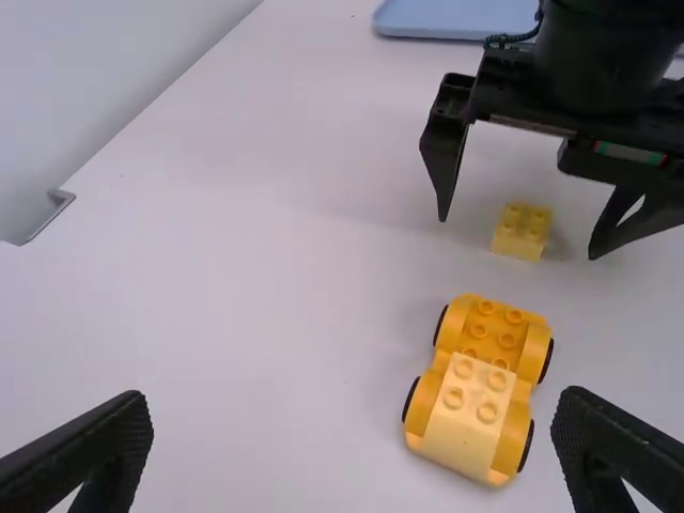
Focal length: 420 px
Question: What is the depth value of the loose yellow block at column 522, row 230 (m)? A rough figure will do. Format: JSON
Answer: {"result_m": 0.28}

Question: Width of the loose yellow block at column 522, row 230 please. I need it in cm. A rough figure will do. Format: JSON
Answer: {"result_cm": 3}

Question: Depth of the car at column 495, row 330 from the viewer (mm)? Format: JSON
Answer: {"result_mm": 232}

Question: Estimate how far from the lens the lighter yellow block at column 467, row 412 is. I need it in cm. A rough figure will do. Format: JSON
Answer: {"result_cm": 19}

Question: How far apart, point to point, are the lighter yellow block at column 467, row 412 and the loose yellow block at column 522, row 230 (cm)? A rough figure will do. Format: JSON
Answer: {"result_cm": 14}

